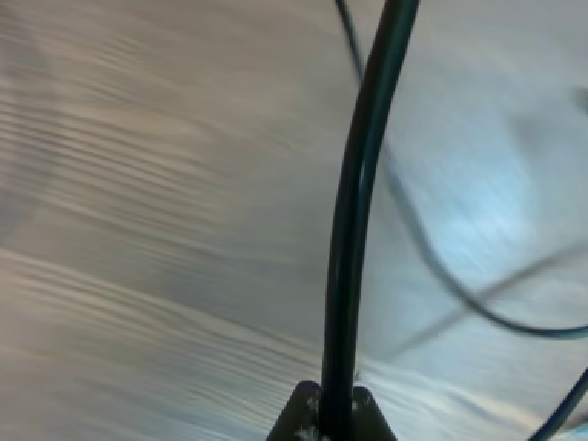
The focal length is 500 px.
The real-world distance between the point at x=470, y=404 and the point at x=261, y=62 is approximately 11 inches.
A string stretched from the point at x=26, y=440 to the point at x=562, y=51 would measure 18 inches.
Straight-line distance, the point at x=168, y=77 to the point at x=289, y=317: 7 inches.
